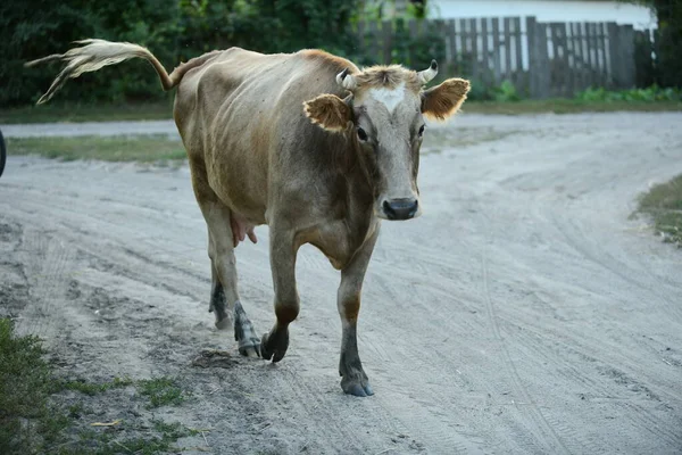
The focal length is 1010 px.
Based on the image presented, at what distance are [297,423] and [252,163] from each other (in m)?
2.07

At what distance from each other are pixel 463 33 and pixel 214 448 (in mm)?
21387

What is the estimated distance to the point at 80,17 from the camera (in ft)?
73.5

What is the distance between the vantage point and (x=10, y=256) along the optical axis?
9.79 meters

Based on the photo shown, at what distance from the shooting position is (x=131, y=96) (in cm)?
2411

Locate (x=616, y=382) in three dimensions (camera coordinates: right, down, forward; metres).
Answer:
(1.77, 1.00, 6.50)

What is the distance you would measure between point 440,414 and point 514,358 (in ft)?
4.09

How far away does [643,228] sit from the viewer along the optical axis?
36.6 ft

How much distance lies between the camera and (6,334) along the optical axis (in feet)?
22.7

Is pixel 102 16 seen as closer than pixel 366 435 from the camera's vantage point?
No

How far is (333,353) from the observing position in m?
7.24

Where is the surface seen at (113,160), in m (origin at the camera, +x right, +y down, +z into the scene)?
(-3.49, -1.02, 15.50)

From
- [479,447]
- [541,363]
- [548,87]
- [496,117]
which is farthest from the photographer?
[548,87]

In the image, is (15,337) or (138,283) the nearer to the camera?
(15,337)

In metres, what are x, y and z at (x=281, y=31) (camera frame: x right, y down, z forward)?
(-1.45, -4.75, 24.52)

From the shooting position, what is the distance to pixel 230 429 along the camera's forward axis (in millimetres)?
5711

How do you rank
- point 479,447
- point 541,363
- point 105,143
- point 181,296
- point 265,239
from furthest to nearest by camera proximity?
point 105,143 > point 265,239 > point 181,296 > point 541,363 > point 479,447

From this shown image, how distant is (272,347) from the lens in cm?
680

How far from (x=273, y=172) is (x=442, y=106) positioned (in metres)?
1.19

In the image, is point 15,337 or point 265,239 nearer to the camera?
point 15,337

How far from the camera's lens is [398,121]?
612 centimetres

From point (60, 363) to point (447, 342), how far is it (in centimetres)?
273

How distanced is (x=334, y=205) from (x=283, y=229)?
0.38m
